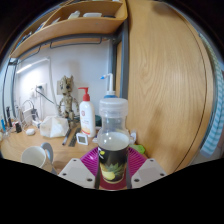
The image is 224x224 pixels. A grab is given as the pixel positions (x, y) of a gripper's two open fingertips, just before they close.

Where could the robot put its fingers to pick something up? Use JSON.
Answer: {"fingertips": [[74, 140], [91, 142]]}

